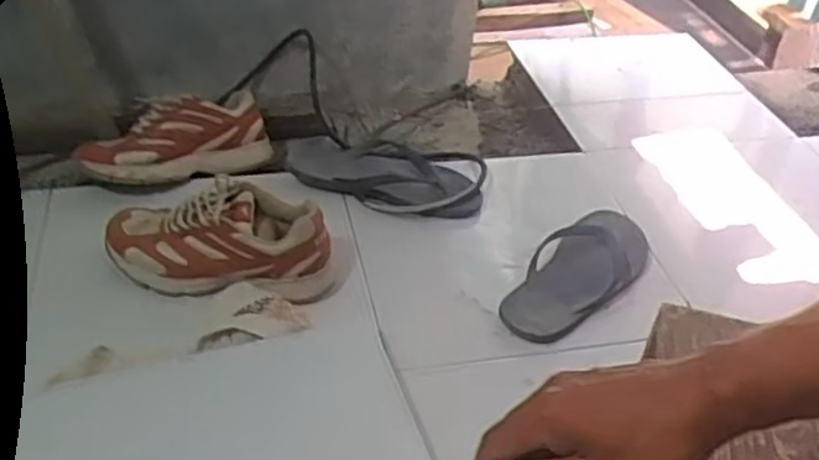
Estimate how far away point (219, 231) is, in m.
0.914
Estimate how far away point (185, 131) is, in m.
1.099
